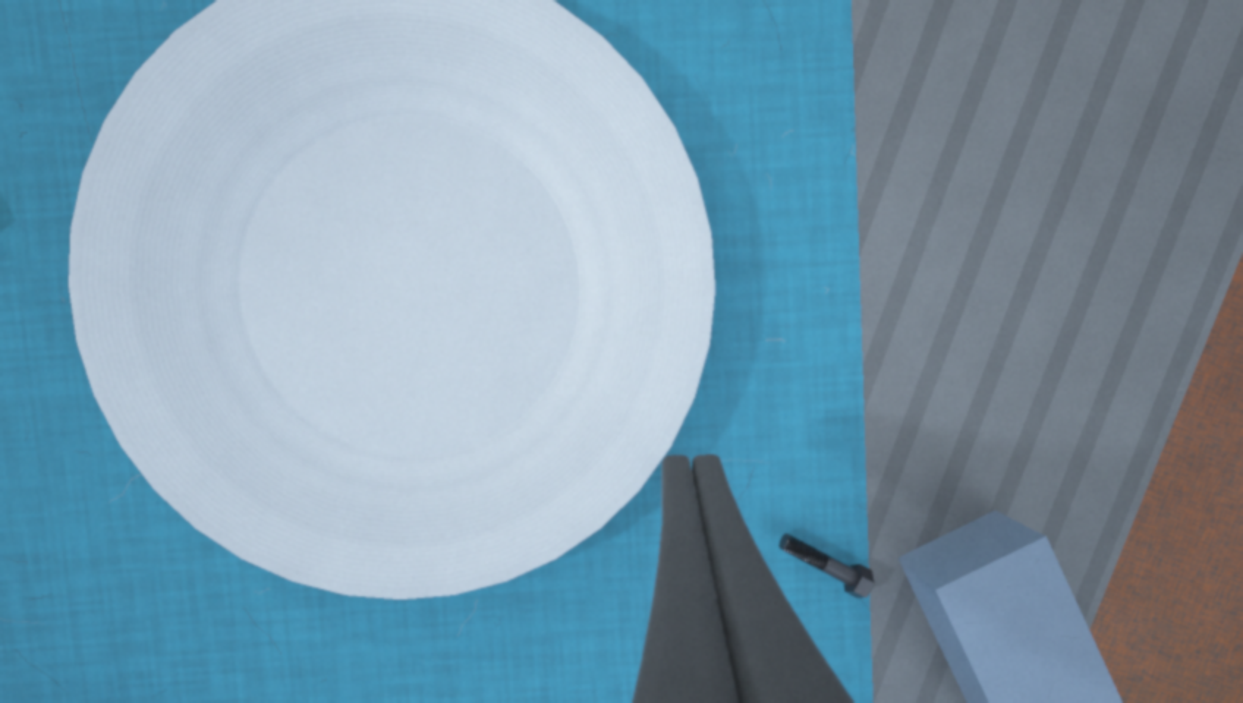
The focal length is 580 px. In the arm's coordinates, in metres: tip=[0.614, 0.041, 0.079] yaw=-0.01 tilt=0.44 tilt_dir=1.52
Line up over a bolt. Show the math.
Bolt: at (830, 566)
Spot straight below the gripper: (671, 434)
Gap right in the picture ≈ 0.050 m
Gap up in the picture ≈ -0.042 m
Picture right, in the arm's axes = (cos(yaw), sin(yaw)) = (cos(-0.01), sin(-0.01)) = (1.000, -0.010)
Picture up, in the arm's axes = (-sin(yaw), cos(yaw)) = (0.010, 1.000)
Move = gap right × picture right + gap up × picture up = 0.050 × (1.000, -0.010) + (-0.042) × (0.010, 1.000) = (0.050, -0.043) m
New position = tip + move = (0.614, 0.041) + (0.050, -0.043) = (0.664, -0.002) m
Length of the move = √(0.050² + (-0.043)²) = 0.066 m
Lined up before moving (within 0.02 m)? 0.066 ≥ 0.02, so no
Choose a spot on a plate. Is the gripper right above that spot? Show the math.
Plate: at (392, 286)
Spot straight below the gripper: (671, 434)
Gap right in the picture ≈ -0.090 m
Gap up in the picture ≈ 0.050 m
Picture right, in the arm's axes = (cos(yaw), sin(yaw)) = (cos(-0.01), sin(-0.01)) = (1.000, -0.010)
Picture up, in the arm's axes = (-sin(yaw), cos(yaw)) = (0.010, 1.000)
Move = gap right × picture right + gap up × picture up = -0.090 × (1.000, -0.010) + 0.050 × (0.010, 1.000) = (-0.089, 0.051) m
New position = tip + move = (0.614, 0.041) + (-0.089, 0.051) = (0.525, 0.092) m
Length of the move = √((-0.089)² + 0.051²) = 0.103 m
Lined up (within 0.02 m)? 0.103 ≥ 0.02, so no
